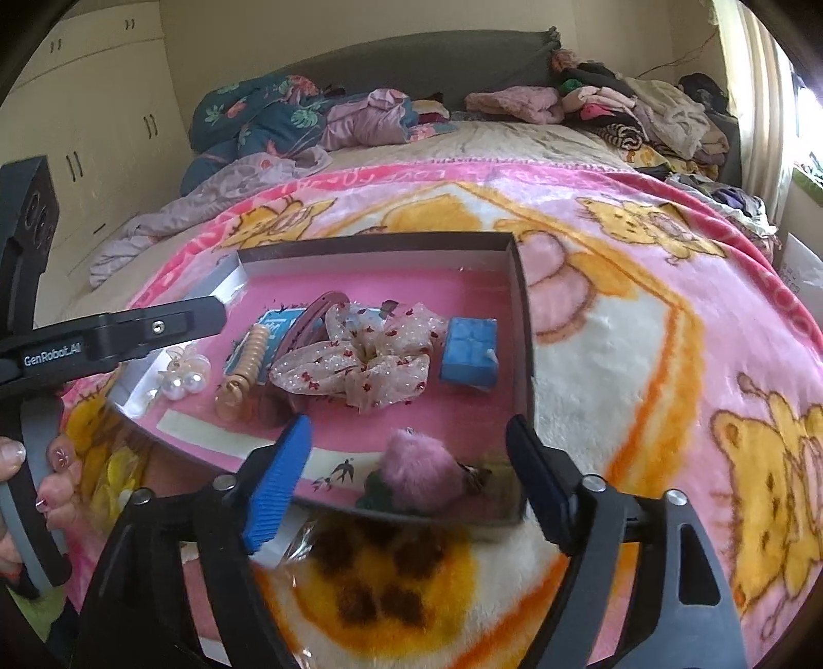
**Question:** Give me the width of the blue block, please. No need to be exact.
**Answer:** 3 cm

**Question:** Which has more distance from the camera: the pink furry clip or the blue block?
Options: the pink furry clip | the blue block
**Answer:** the blue block

